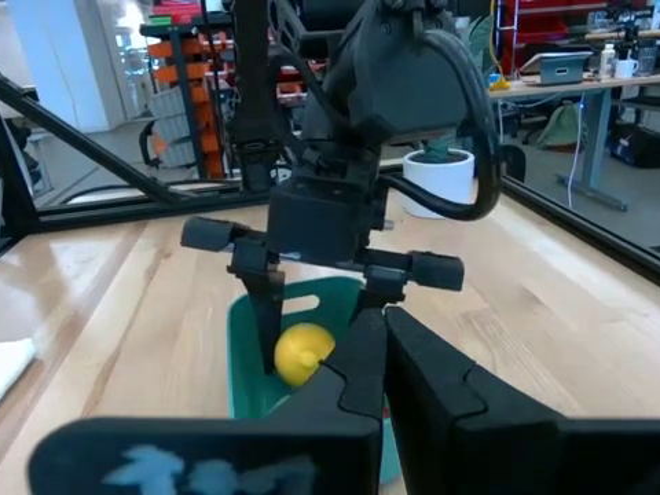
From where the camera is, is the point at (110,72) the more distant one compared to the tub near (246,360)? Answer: yes
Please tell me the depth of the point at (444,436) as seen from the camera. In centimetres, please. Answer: approx. 6.0 centimetres
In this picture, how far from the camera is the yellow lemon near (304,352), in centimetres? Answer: approx. 28.7 centimetres
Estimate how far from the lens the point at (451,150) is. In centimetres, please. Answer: approx. 57.0 centimetres
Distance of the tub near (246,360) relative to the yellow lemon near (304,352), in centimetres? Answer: approx. 4.9 centimetres
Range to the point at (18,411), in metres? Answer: approx. 0.307 metres
